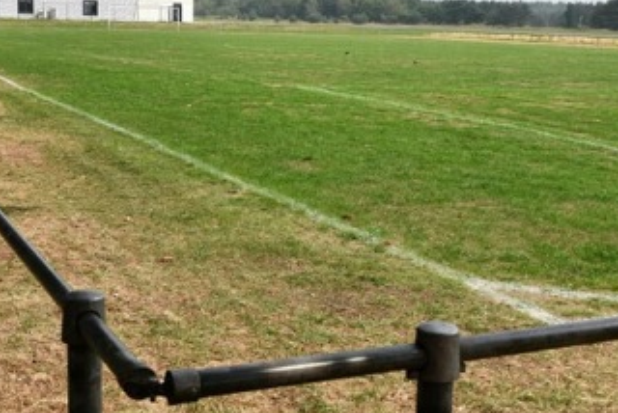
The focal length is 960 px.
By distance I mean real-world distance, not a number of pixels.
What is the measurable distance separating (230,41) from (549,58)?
1969cm

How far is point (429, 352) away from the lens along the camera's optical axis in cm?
168

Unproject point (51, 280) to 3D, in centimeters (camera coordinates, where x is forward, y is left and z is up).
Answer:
(209, 55, -16)

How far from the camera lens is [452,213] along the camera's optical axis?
27.7 feet

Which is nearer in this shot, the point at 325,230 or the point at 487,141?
the point at 325,230

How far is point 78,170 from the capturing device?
10385 mm

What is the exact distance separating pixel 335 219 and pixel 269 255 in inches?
55.2

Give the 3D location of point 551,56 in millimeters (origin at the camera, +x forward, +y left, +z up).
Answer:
(43638, -11098, 6847)

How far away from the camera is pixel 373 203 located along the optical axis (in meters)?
8.83

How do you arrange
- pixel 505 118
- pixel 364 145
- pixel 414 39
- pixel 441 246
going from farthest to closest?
pixel 414 39
pixel 505 118
pixel 364 145
pixel 441 246

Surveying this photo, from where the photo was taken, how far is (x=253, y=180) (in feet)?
32.5

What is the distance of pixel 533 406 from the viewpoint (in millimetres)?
4256

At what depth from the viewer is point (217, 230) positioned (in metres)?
7.63

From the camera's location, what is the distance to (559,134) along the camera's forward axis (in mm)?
14442

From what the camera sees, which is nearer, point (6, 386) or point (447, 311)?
point (6, 386)

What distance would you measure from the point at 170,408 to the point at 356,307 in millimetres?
1739

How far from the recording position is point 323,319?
5.42 meters

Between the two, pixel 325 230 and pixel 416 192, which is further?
pixel 416 192

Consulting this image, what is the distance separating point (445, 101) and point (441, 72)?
32.9 feet

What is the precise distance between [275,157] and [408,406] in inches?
293

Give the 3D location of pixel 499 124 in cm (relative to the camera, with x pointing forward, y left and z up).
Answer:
(1562, -310, 134)

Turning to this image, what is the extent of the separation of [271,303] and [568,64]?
108 ft

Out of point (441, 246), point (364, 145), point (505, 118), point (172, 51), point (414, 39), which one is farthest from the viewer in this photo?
point (414, 39)
